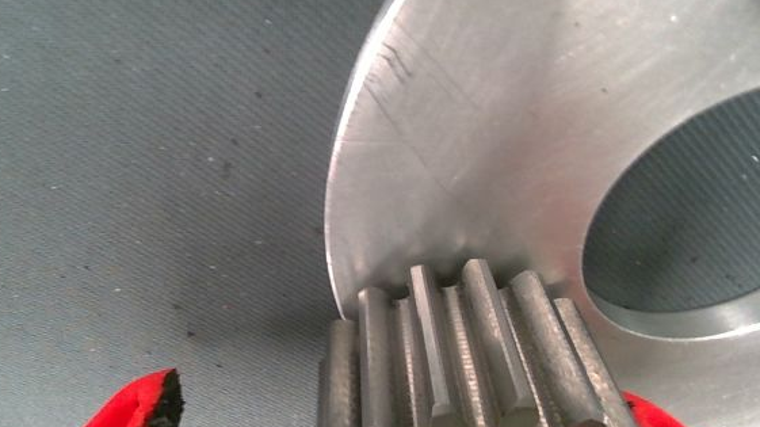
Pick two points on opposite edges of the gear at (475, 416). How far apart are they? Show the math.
Real span ≈ 4.3 cm
Endpoints: (320, 411), (633, 423)
Span in pixels = √((633 - 320)² + (423 - 411)²) = 313 px
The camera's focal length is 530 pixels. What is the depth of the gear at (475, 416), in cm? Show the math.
Depth = focal length · real span / span in pixels = 530 · 4.3 / 313 = 7.3 cm
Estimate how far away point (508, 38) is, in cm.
6.9
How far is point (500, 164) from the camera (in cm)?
7.9
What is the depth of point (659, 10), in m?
0.066
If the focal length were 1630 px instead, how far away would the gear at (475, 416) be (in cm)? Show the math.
Depth = focal length · real span / span in pixels = 1630 · 4.3 / 313 = 22.4 cm
